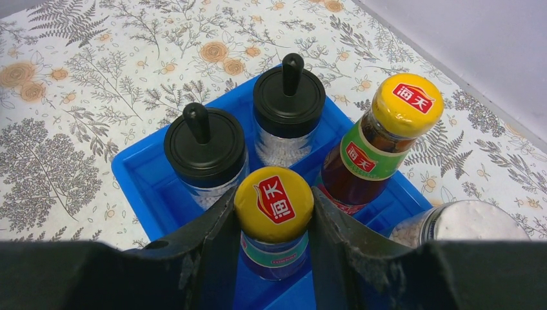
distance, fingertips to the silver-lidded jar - 104mm
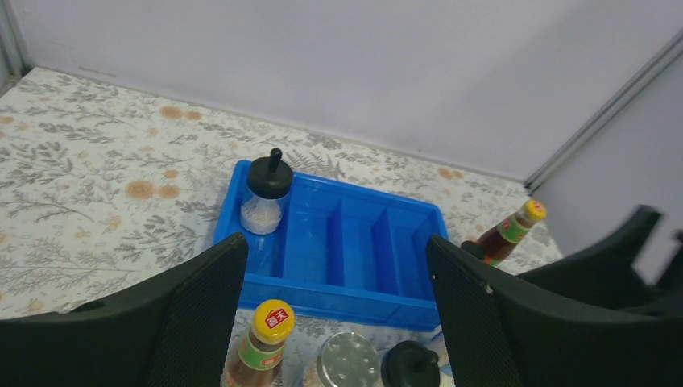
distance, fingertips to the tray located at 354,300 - 319mm
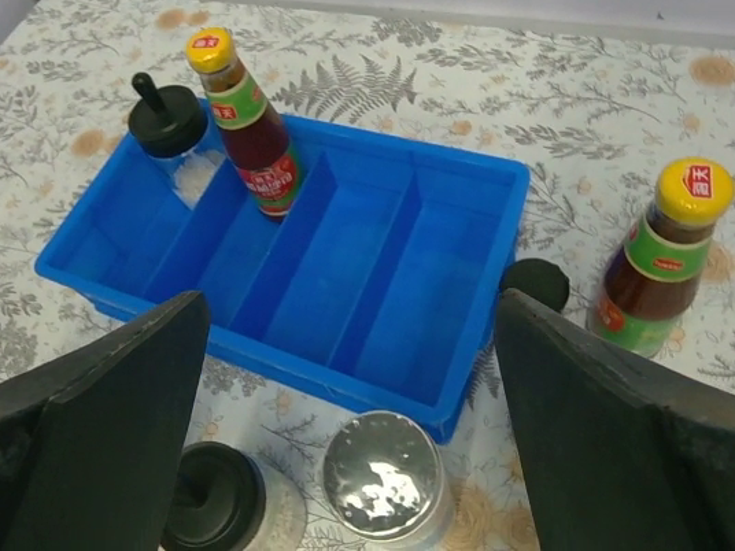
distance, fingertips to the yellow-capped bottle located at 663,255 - 227mm
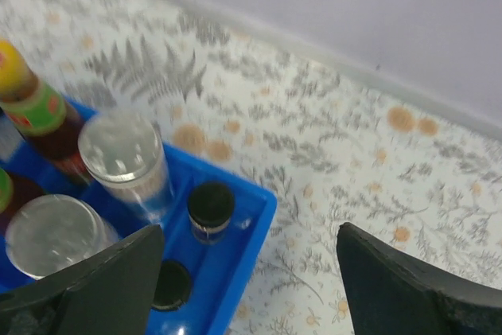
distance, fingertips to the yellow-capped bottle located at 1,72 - 199mm
